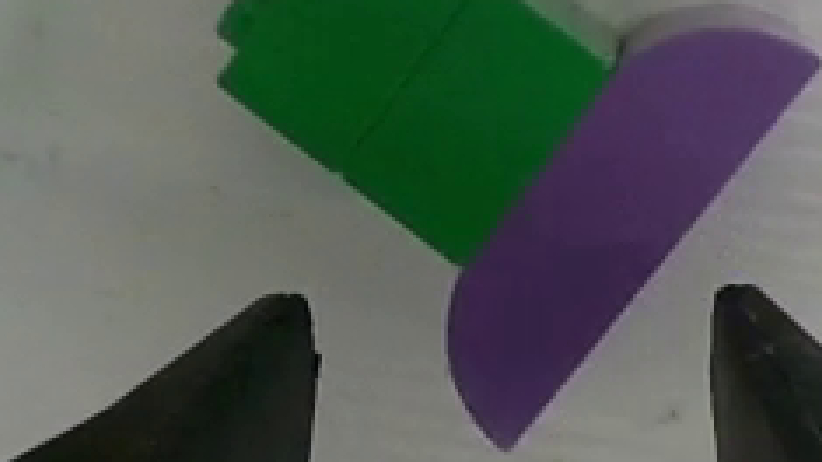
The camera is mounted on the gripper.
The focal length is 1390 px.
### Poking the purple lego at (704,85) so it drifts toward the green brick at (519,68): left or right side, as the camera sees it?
Right

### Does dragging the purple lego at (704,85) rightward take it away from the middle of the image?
Yes

